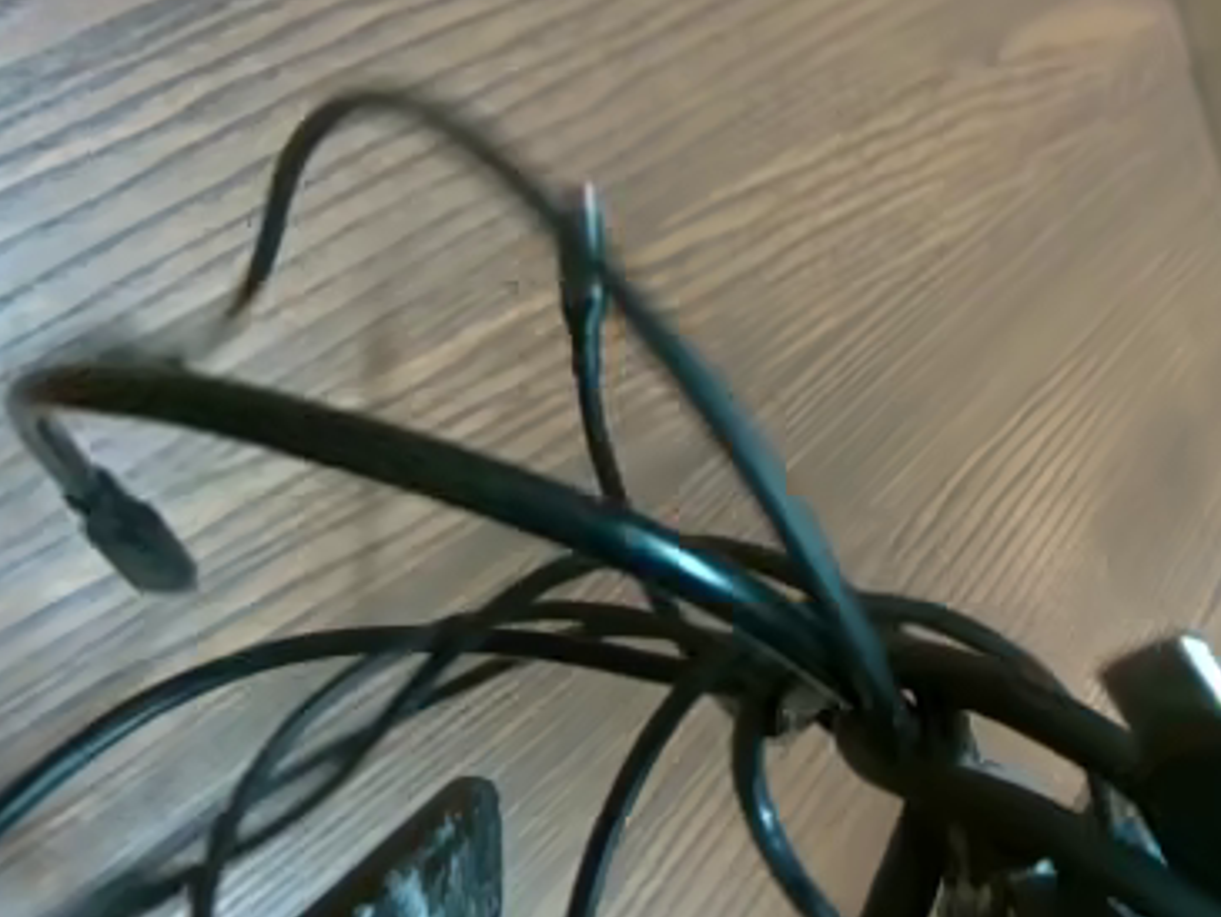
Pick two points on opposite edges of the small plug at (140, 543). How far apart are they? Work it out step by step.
Real size ≈ 3.2 cm
Edges: (88, 491), (185, 588)
Size in the image = √((185 - 88)² + (588 - 491)²) = 137 px
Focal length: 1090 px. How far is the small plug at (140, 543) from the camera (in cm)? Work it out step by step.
Depth = focal length · real size / size in the image = 1090 · 3.2 / 137 = 25.5 cm
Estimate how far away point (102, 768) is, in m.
0.256
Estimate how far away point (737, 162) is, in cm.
42.6
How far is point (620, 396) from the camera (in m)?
0.375
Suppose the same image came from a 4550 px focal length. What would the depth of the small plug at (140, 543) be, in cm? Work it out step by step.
Depth = focal length · real size / size in the image = 4550 · 3.2 / 137 = 106.3 cm
